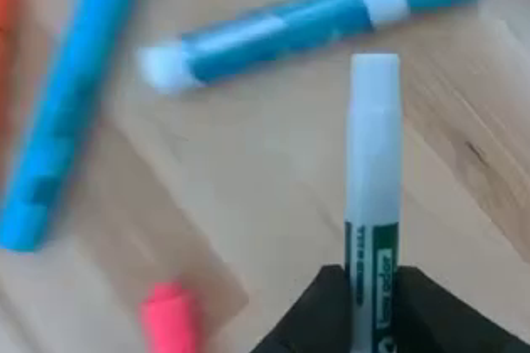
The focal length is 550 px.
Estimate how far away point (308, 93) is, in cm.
19.6
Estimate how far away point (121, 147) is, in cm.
21.6
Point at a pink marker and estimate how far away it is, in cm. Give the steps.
Location: (169, 320)
Edges: (150, 348), (197, 336)
Apparent size = sqrt((197 - 150)^2 + (348 - 336)^2) = 49 px
Real size ≈ 1.8 cm
Depth = focal length * real size / apparent size = 550 * 1.8 / 49 = 20.2 cm
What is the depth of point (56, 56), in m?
0.222
